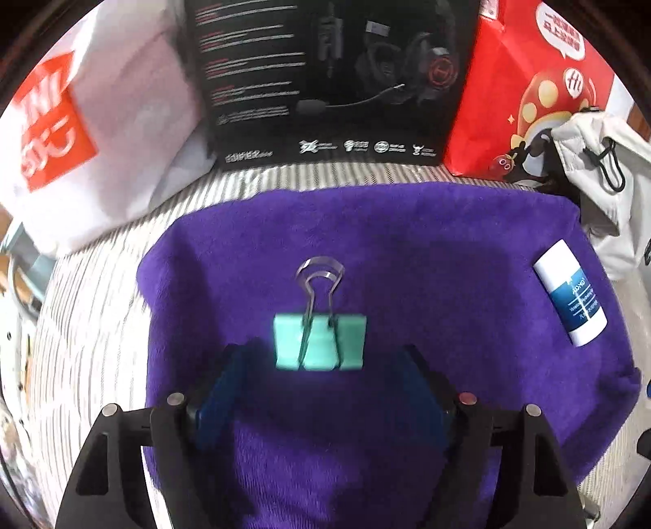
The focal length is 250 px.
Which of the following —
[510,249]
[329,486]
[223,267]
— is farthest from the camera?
[510,249]

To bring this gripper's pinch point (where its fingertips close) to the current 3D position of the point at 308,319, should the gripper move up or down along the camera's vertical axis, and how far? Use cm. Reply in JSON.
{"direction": "up", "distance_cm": 1.8}

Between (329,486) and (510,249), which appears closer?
(329,486)

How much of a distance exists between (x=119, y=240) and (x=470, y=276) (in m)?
0.280

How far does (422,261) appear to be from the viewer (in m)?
0.144

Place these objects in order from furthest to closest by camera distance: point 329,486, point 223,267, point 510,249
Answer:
point 510,249
point 223,267
point 329,486

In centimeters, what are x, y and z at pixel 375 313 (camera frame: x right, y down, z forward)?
(2.8, 1.7, 12.9)

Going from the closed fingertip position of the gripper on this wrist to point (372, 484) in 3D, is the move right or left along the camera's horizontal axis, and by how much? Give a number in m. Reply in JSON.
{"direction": "right", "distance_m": 0.024}

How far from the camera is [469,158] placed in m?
0.184

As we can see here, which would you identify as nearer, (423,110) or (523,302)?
(523,302)

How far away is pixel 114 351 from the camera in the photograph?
0.121 metres

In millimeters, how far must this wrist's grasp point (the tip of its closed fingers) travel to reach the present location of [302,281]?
37

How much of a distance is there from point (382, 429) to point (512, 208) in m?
0.177

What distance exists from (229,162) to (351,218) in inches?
5.22

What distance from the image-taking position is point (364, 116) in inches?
6.53

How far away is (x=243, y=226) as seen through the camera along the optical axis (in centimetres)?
12.8

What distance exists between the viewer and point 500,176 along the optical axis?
0.618ft

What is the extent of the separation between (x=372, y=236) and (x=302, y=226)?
4.1cm

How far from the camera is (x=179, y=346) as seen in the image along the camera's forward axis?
0.325 feet

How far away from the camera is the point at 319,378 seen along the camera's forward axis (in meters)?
0.113

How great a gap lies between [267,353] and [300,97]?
0.577 ft

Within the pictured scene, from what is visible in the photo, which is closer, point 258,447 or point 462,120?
point 258,447

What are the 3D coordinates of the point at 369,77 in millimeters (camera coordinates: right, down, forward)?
(35, -150, 136)

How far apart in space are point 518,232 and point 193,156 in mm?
276

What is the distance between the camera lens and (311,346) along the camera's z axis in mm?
110

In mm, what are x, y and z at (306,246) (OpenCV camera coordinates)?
(-8, -20, 138)

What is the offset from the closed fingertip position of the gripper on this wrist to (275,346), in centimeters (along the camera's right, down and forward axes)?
(-2.3, -0.3, -1.1)
